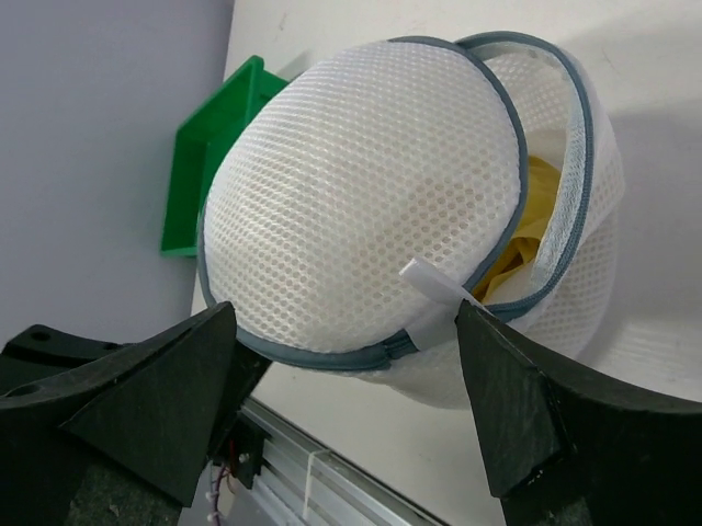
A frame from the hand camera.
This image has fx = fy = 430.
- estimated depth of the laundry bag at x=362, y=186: 16.5 cm
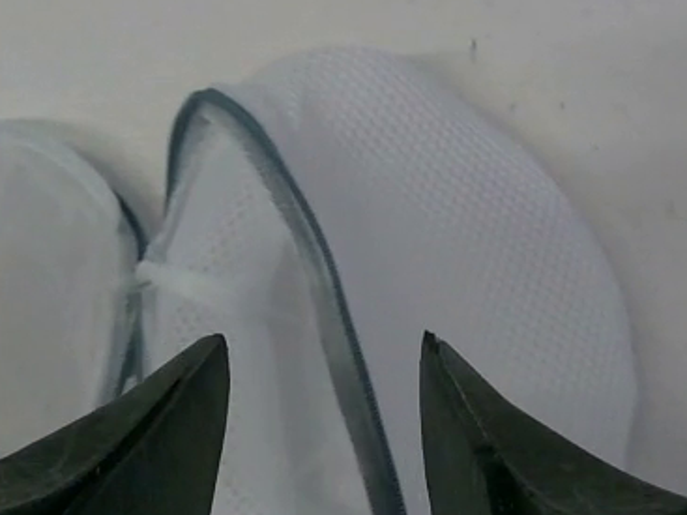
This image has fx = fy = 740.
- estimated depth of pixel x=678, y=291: 28.7 cm
